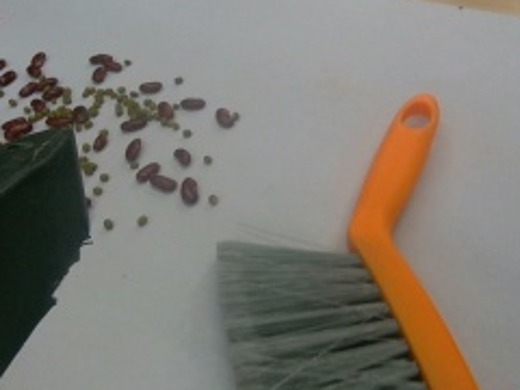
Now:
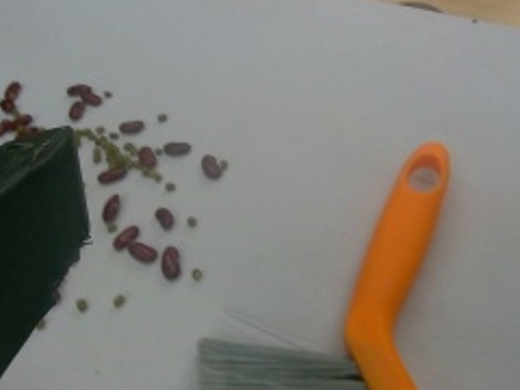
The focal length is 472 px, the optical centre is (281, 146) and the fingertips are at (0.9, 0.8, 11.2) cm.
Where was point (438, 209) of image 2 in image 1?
[430, 143]
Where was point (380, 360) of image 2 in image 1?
[380, 251]
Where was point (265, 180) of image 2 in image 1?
[274, 128]
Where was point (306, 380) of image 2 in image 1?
[314, 269]
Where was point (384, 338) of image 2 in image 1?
[384, 236]
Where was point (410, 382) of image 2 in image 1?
[407, 268]
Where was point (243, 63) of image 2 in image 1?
[252, 38]
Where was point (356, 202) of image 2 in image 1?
[356, 143]
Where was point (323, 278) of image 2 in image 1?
[328, 201]
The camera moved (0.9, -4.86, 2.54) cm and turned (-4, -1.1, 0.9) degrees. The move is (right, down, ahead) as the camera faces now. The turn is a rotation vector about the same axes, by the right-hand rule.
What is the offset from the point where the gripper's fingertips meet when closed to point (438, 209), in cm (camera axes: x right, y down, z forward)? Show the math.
Match in image 1: (430, 143)
Lens distortion: small
With the camera's turn undone = (430, 143) rotated by (4, 1.1, -0.9) degrees = (440, 107)
Disparity in y = 107 - 209 = -102 px
Pixels from centre = 107 - 146 = -39 px
Depth = (focal length · move down - pixels from centre · move ahead) / disparity = (472 · (-4.86) - (-39) · 2.54) / (-102) = (-2293.92 - (-99.06)) / (-102) = -2194.86 / (-102) = 21.5 cm
Right of the camera = (x - centre x) · depth / focal length = (438 - 281) · 21.5 / 472 = 7.2 cm
Down from the camera = (y - centre y) · depth / focal length = (209 - 146) · 21.5 / 472 = 2.9 cm
From the fingertips = (right, down, depth) - fingertips = (7.2, 2.9, 21.5) - (0.9, 0.8, 11.2) = (6.3, 2.1, 10.3) cm
Between the fingers? no
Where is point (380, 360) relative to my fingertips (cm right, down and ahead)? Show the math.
Match in image 1: (380, 251)
Lens distortion: small
With the camera's turn undone = (380, 251) rotated by (4, 1.1, -0.9) degrees = (390, 216)
Disparity in y = 216 - 360 = -144 px
Pixels from centre = 216 - 146 = 70 px
Depth = (focal length · move down - pixels from centre · move ahead) / disparity = (472 · (-4.86) - 70 · 2.54) / (-144) = (-2293.92 - 177.8) / (-144) = -2471.72 / (-144) = 17.2 cm
Right of the camera = (x - centre x) · depth / focal length = (380 - 281) · 17.2 / 472 = 3.6 cm
Down from the camera = (y - centre y) · depth / focal length = (360 - 146) · 17.2 / 472 = 7.8 cm
From the fingertips = (right, down, depth) - fingertips = (3.6, 7.8, 17.2) - (0.9, 0.8, 11.2) = (2.7, 7.0, 6.0) cm
Between the fingers? no
